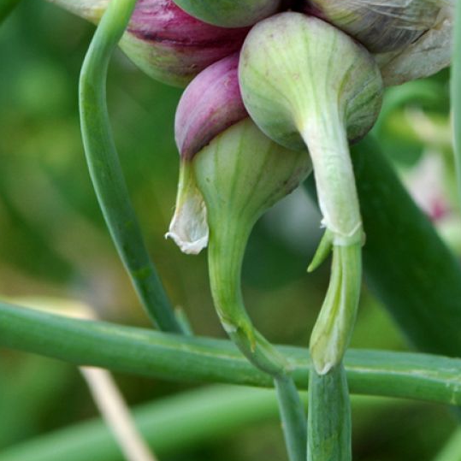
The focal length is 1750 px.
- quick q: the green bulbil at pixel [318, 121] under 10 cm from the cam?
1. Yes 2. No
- 2
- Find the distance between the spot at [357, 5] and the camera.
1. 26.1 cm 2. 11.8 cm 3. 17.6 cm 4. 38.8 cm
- 3
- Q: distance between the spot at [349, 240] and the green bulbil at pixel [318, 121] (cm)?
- 1.3 cm.
